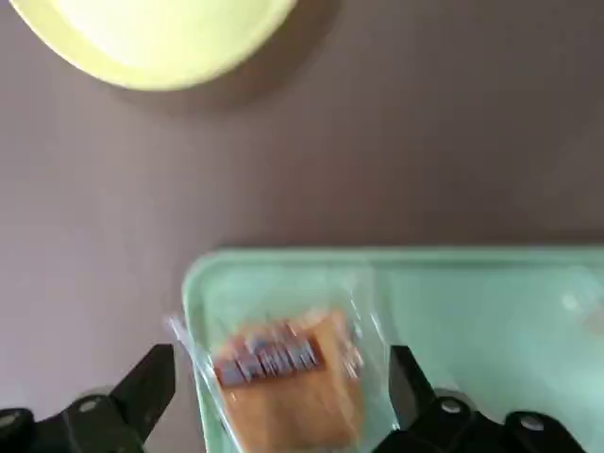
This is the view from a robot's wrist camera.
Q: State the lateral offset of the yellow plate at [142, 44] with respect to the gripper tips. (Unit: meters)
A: left by 0.085 m
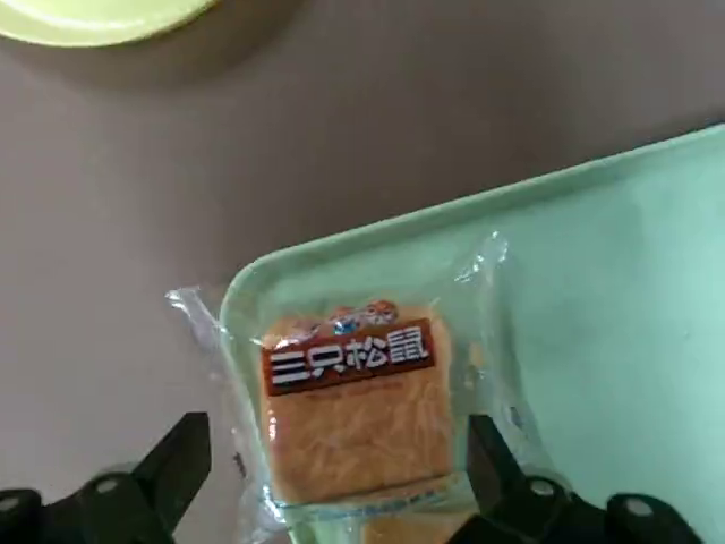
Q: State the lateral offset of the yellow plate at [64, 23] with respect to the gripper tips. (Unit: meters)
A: left by 0.114 m
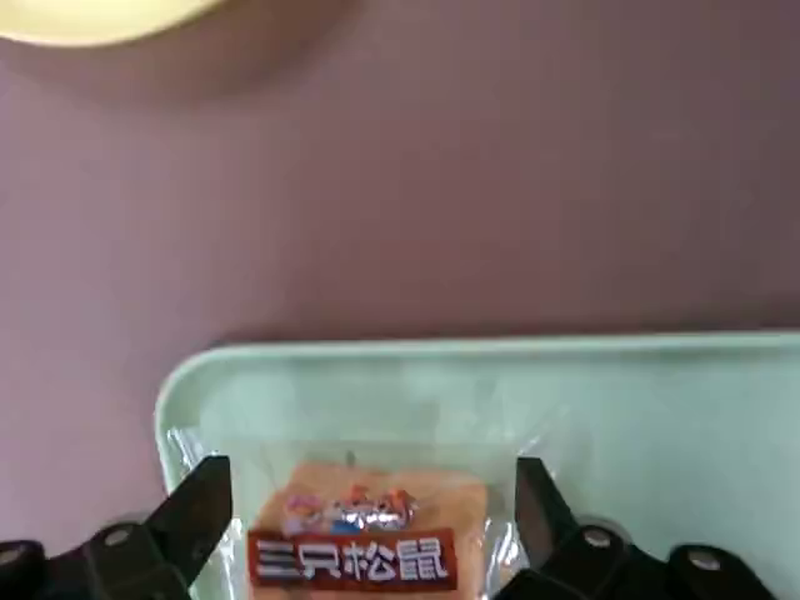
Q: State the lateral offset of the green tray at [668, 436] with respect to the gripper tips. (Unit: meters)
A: right by 0.102 m
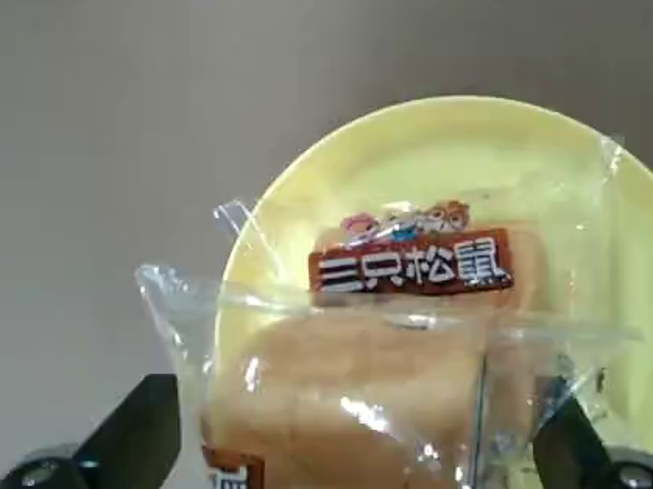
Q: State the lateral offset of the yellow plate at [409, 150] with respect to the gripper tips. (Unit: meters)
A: right by 0.013 m
